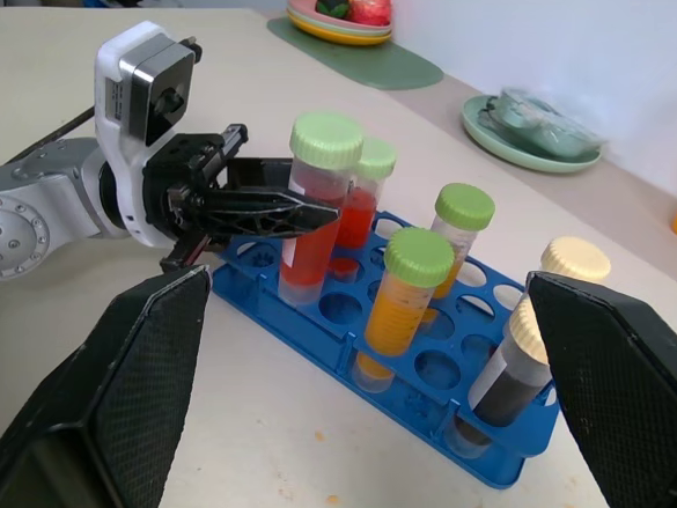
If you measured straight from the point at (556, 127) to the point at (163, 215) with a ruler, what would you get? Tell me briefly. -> Straight line: 503 mm.
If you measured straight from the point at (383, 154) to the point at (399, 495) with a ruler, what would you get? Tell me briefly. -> Straight line: 209 mm.
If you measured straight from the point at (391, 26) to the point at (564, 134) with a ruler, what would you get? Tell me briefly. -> Straight line: 425 mm.
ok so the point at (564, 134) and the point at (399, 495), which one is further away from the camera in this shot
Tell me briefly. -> The point at (564, 134) lies farther out.
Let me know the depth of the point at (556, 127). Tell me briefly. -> Roughly 565 mm.
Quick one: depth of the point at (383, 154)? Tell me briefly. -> Maybe 301 mm.
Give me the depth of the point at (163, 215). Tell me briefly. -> Depth: 243 mm.
